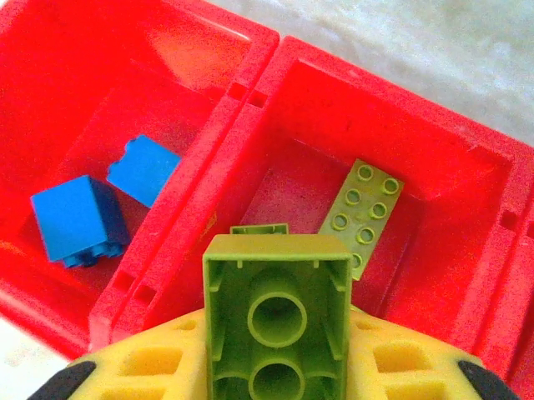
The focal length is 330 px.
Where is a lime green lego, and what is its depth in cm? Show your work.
Pixel: (365, 200)
Opposite edges: (331, 206), (381, 231)
Size in pixels = √((381 - 331)² + (231 - 206)²) = 56 px
Real size ≈ 3.1 cm
Depth = focal length · real size / size in pixels = 330 · 3.1 / 56 = 18.3 cm
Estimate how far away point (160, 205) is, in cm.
12.8
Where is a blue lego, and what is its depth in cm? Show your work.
Pixel: (82, 227)
Opposite edges: (67, 182), (94, 263)
Size in pixels = √((94 - 67)² + (263 - 182)²) = 85 px
Real size ≈ 4.8 cm
Depth = focal length · real size / size in pixels = 330 · 4.8 / 85 = 18.6 cm
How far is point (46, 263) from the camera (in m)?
0.195
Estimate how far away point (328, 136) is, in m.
0.188
